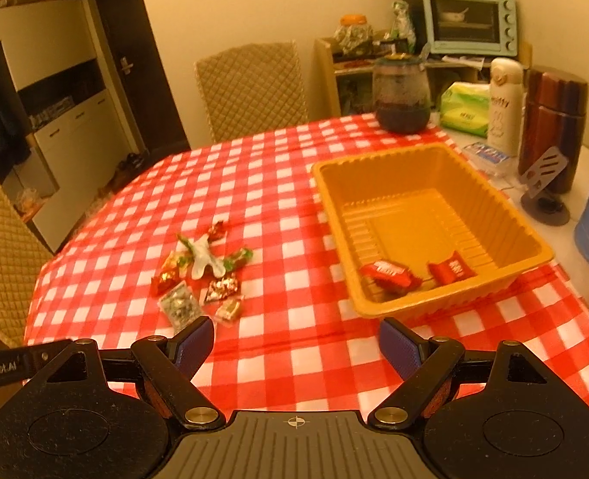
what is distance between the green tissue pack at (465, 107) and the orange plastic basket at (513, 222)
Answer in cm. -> Straight line: 41.5 cm.
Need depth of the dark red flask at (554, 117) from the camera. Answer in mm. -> That's 343 mm.
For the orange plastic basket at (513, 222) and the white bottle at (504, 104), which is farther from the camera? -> Looks like the white bottle.
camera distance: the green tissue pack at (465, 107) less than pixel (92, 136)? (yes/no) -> Yes.
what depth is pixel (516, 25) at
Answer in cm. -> Pixel (516, 25) sits about 92.1 cm away.
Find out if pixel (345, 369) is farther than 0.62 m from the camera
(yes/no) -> No.
